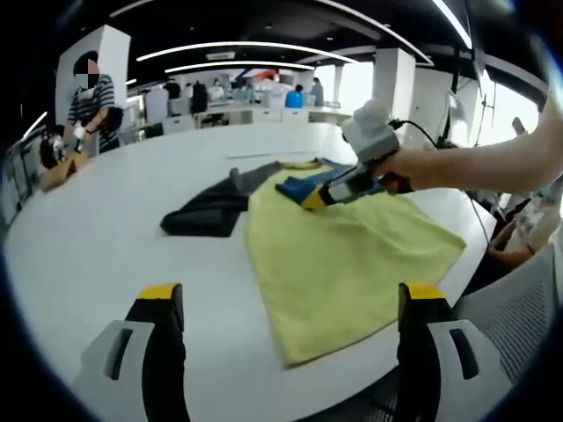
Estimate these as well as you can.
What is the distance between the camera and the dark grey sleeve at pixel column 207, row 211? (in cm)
27.2 cm, roughly.

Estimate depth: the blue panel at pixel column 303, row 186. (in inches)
That's 13.6 in.

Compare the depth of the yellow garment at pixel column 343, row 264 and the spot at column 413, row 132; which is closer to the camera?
The yellow garment at pixel column 343, row 264 is closest.

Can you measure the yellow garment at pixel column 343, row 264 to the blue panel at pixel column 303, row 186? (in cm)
Somewhere around 17.1 cm.

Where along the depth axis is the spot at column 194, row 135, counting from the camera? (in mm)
Somewhere near 789 mm.

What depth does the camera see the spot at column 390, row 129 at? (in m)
Around 0.197 m.

